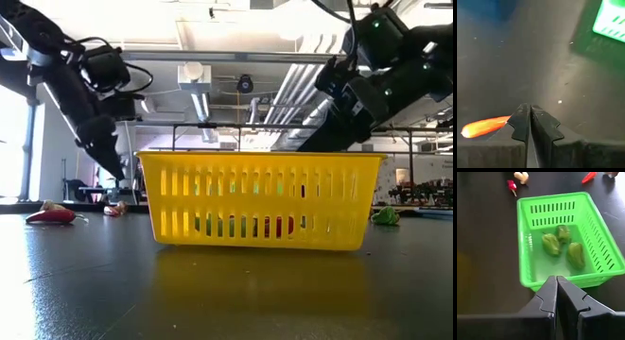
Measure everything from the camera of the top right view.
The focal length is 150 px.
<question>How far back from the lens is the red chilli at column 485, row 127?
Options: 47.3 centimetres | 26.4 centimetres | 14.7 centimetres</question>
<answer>14.7 centimetres</answer>
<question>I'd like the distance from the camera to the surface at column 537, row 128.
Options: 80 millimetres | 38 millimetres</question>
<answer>80 millimetres</answer>
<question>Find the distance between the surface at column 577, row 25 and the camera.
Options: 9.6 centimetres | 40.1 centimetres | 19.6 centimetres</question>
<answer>19.6 centimetres</answer>
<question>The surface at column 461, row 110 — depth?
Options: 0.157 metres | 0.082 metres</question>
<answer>0.157 metres</answer>
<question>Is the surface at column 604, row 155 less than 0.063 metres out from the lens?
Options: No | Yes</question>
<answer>Yes</answer>
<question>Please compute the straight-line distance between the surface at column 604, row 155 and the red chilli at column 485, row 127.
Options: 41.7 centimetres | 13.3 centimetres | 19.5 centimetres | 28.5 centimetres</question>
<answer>13.3 centimetres</answer>
